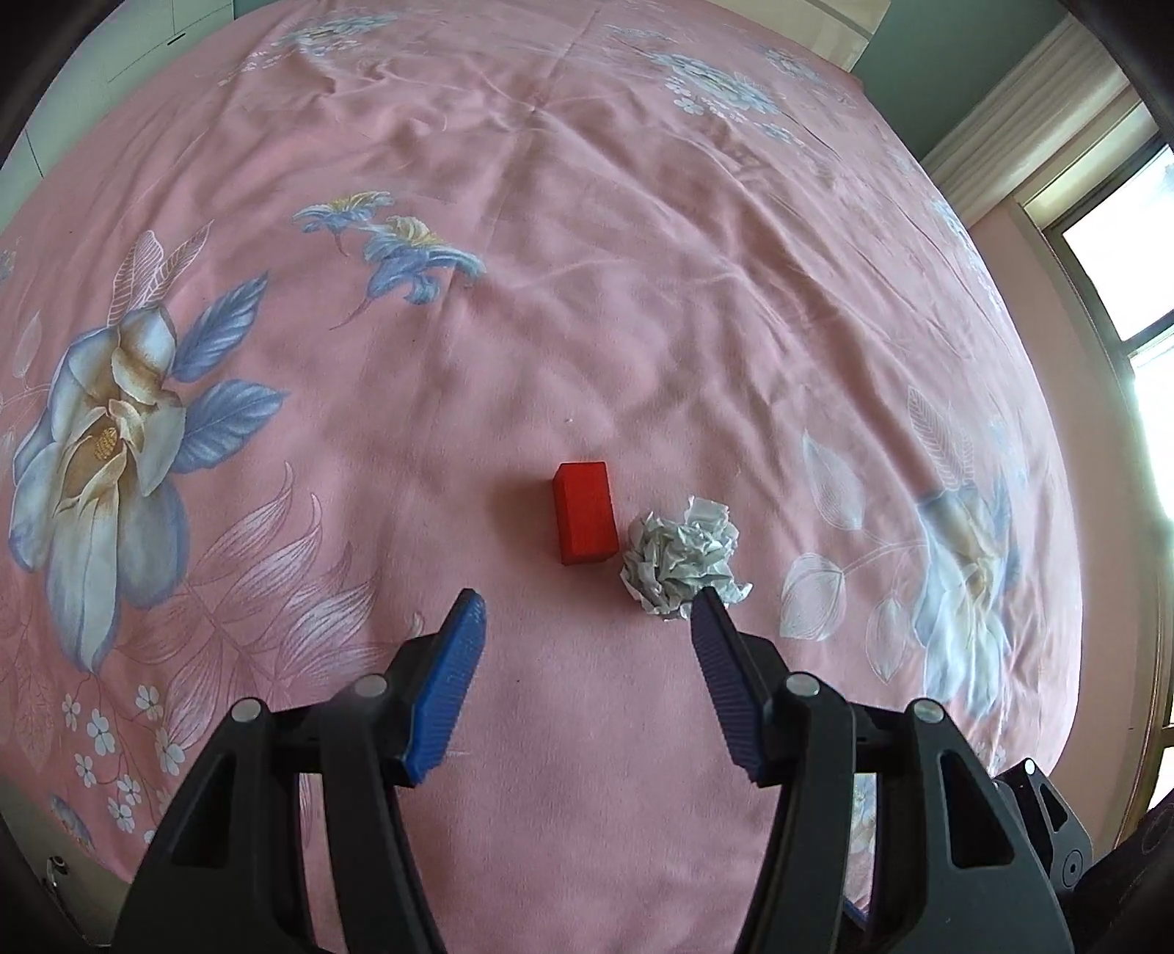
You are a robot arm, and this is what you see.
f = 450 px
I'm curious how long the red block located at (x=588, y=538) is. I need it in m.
That's around 0.041 m.
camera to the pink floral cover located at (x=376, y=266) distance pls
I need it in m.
Looks like 0.201 m.
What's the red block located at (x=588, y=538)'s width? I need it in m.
I'd put it at 0.023 m.
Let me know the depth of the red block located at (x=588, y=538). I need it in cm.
The red block located at (x=588, y=538) sits about 17.9 cm away.
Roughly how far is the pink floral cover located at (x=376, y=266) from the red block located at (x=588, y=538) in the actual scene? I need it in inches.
Around 7.2 in, point to point.
